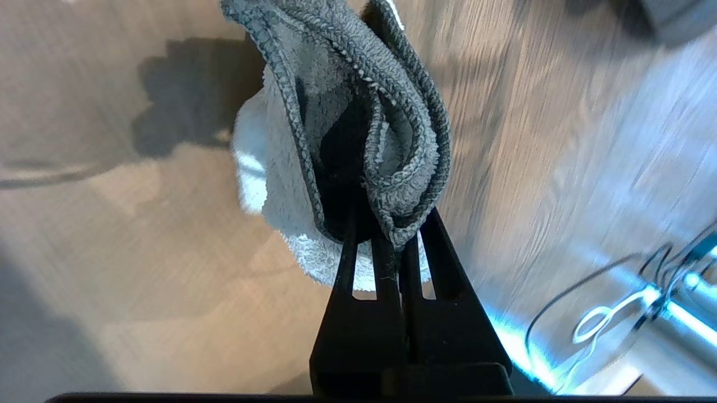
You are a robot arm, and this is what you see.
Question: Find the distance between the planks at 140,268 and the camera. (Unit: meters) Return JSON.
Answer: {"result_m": 0.262}

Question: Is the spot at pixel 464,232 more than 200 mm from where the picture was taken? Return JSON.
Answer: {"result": true}

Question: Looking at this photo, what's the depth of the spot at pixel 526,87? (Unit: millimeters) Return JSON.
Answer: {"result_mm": 355}

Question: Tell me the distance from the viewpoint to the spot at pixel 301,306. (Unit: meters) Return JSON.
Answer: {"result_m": 0.381}

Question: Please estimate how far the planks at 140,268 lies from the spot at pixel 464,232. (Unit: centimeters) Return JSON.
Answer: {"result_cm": 34.4}

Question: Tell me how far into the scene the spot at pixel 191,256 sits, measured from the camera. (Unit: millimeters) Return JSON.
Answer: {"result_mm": 279}

